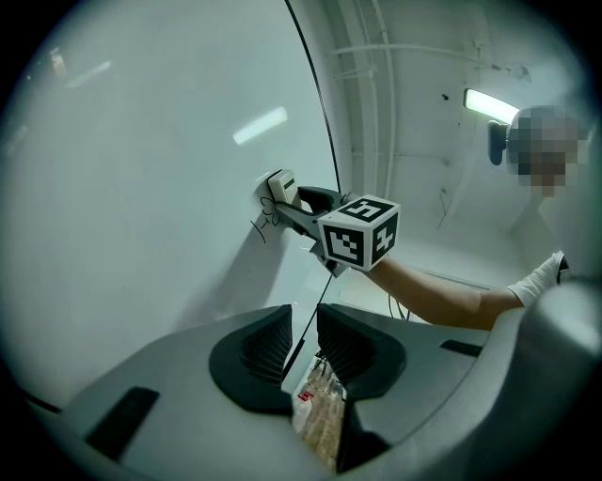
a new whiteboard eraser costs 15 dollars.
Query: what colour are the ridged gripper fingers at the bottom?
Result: the ridged fingers are black.
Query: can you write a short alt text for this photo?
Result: a gripper's view of a person using a second gripper to hold an eraser against a whiteboard.
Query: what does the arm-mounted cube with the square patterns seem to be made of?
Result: probably plastic or card
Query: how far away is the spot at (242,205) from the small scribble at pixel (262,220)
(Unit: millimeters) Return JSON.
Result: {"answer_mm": 53}
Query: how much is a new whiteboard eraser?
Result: 15 dollars
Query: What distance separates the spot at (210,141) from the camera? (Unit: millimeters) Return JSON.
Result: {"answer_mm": 144}
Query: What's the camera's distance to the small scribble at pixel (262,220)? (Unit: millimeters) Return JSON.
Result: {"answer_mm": 255}
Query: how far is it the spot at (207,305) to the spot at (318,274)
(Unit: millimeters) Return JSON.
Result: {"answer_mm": 420}
